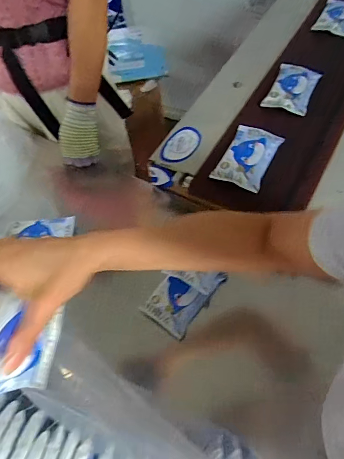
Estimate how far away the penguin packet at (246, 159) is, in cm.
62.0
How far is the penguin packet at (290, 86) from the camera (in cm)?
71.4
